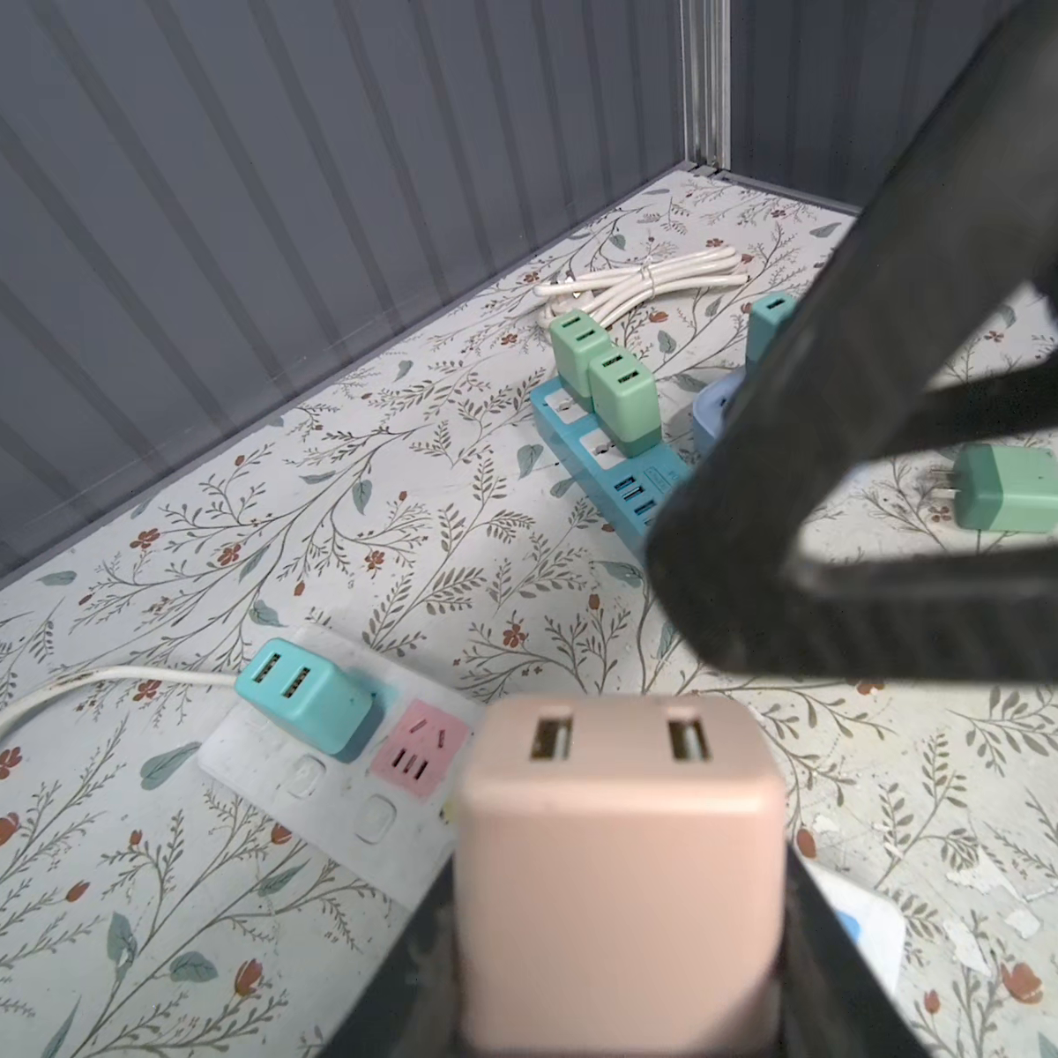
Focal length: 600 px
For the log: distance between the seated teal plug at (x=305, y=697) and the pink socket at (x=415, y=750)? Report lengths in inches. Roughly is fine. I get 2 in.
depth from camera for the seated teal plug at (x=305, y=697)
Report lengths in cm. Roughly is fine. Around 23 cm.
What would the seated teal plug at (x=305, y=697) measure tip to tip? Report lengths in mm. It measures roughly 55 mm.
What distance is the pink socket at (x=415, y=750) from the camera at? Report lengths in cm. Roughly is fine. The depth is 26 cm.
